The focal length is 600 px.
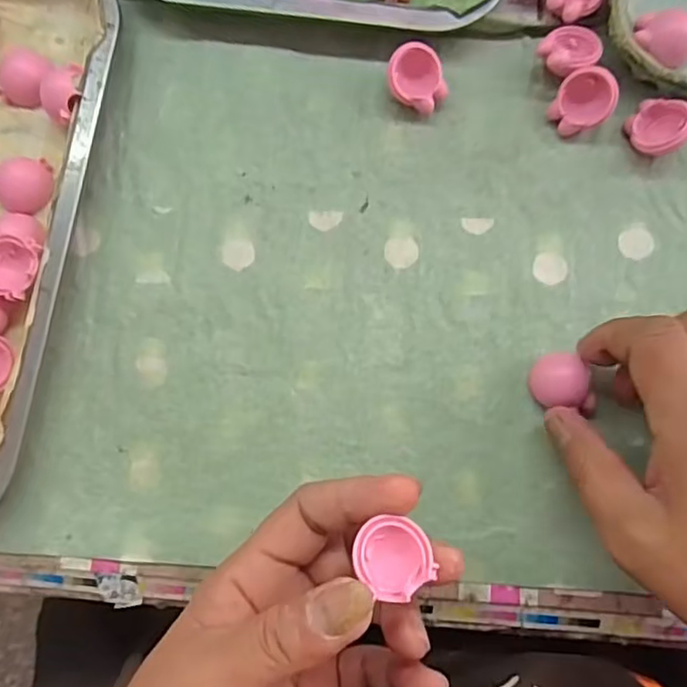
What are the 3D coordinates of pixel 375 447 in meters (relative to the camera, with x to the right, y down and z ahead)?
(0.016, 0.051, 0.294)

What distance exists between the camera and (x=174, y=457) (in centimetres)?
29.3

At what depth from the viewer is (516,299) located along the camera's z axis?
305 mm

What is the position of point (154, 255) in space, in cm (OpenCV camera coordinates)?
(-9.8, -4.6, 30.9)

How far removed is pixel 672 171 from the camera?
0.32 metres

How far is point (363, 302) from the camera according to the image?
0.30m

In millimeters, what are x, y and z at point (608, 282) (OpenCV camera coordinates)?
(136, -31, 307)

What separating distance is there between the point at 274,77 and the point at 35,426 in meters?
0.22

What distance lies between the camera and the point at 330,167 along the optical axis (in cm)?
31.7

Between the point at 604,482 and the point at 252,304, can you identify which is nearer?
the point at 604,482

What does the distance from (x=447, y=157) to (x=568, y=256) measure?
82 millimetres

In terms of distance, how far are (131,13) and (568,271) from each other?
27.6 centimetres

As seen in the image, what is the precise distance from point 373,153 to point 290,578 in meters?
0.21

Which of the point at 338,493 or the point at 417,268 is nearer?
the point at 338,493

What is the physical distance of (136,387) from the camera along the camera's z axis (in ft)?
0.98

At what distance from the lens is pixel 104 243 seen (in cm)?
31.2

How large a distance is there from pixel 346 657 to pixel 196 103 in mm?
284

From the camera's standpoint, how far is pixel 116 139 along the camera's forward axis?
12.56 inches

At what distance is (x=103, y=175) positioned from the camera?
0.32 m

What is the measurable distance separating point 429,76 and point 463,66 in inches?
1.13

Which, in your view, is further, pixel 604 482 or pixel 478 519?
pixel 478 519
